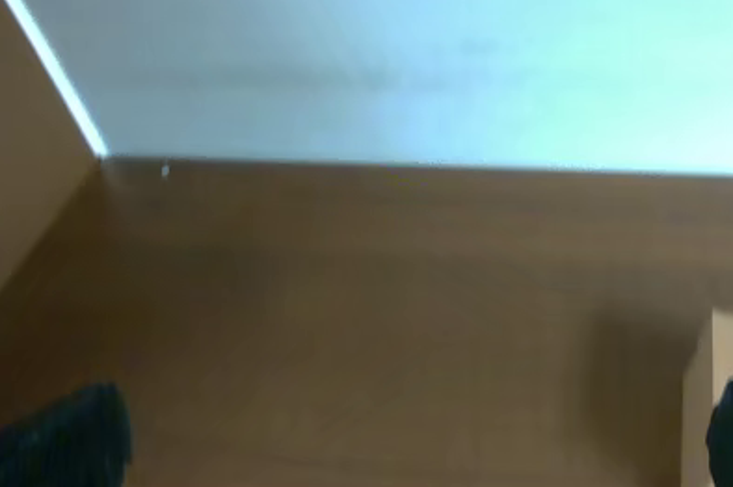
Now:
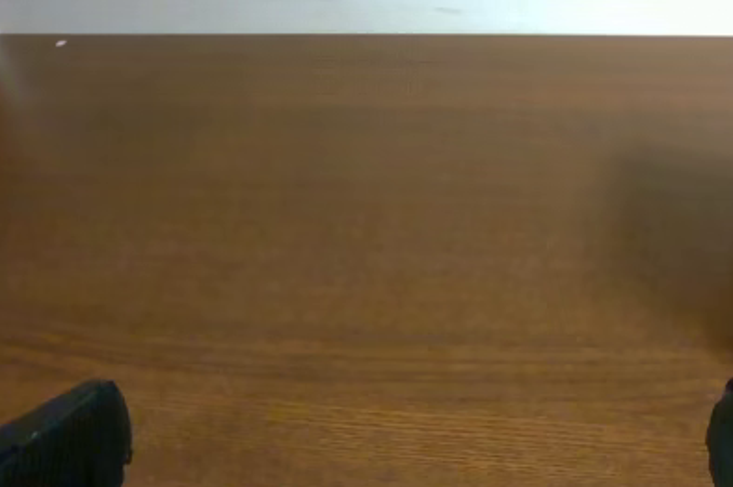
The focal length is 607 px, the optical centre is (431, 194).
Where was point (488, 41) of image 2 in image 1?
[503, 177]
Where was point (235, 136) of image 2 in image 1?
[316, 281]
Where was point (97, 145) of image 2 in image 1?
[217, 288]
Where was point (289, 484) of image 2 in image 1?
out of view
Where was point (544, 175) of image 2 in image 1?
[539, 331]
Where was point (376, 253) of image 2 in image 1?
[424, 402]
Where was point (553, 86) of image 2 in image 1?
[552, 233]
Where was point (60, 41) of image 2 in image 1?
[164, 168]
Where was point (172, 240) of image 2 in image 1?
[286, 385]
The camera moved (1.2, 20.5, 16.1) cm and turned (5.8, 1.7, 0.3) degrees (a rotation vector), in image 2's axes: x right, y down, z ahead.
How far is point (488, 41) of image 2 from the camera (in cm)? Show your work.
In image 1: (503, 177)
Lens distortion: small
With the camera's turn undone = (503, 177) rotated by (-5.8, -1.7, -0.3) degrees = (485, 238)
Disparity in y = 238 − 41 = 197 px
Pixels from centre = 238 − 194 = 44 px
Depth = (focal length × move down − pixels from centre × move ahead) ÷ disparity = (607 × 20.5 − 44 × 16.1) ÷ 197 = (12443.5 − 708.4) ÷ 197 = 11735.1 ÷ 197 = 59.6 cm
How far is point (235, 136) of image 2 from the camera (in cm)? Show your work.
In image 1: (316, 281)
Lens distortion: small
With the camera's turn undone = (316, 281) rotated by (-5.8, -1.7, -0.3) degrees = (295, 346)
Disparity in y = 346 − 136 = 210 px
Pixels from centre = 346 − 194 = 152 px
Depth = (focal length × move down − pixels from centre × move ahead) ÷ disparity = (607 × 20.5 − 152 × 16.1) ÷ 210 = (12443.5 − 2447.2) ÷ 210 = 9996.3 ÷ 210 = 47.6 cm
